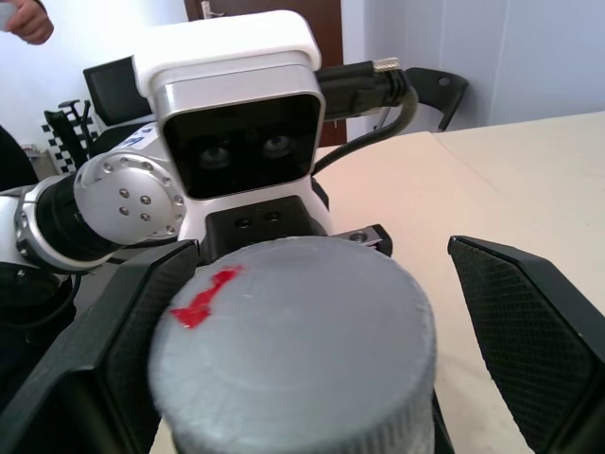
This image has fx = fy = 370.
The front-to-back separation from the lid @ (292,369) back to the spot at (210,83) is 0.030m.
The direct distance between the spot at (129,439) and the lid @ (292,369) works out to 0.030m.
The picture puts the spot at (237,199) at a depth of 0.126m.
The depth of the spot at (495,327) is 0.078m.
